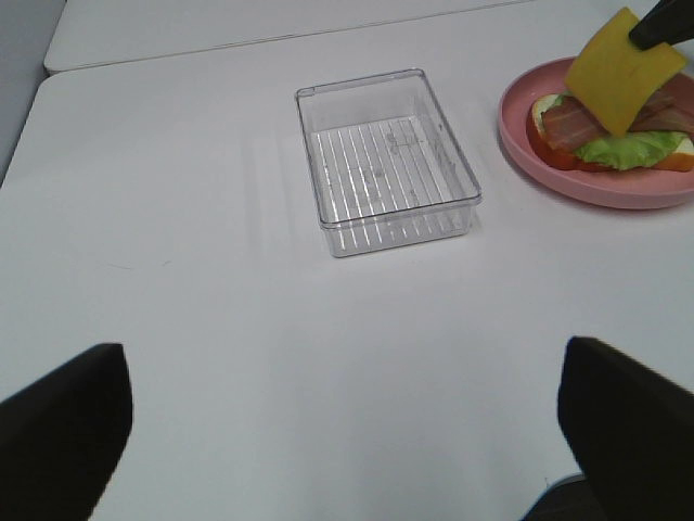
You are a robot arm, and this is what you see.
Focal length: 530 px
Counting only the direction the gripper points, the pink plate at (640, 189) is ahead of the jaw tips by 353 millimeters.
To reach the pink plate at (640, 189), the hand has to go right.
